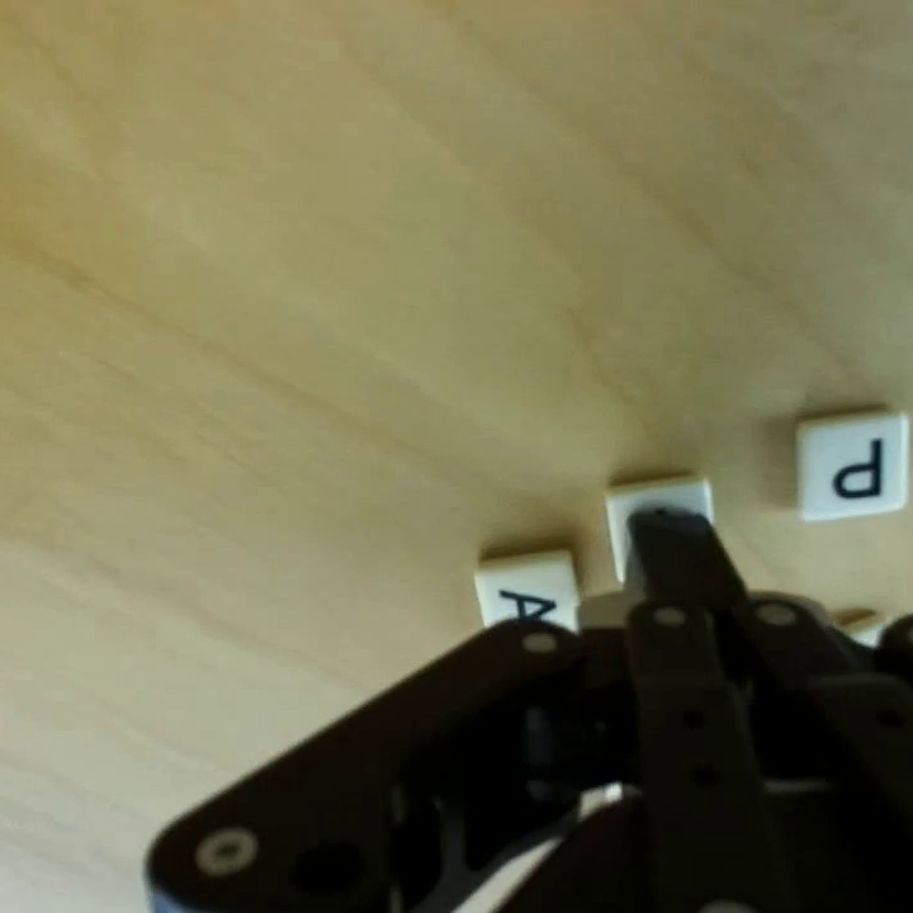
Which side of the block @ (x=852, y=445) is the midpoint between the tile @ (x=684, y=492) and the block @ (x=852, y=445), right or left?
Left.
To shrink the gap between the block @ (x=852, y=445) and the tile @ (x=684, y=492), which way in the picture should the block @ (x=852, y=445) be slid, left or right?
Left.
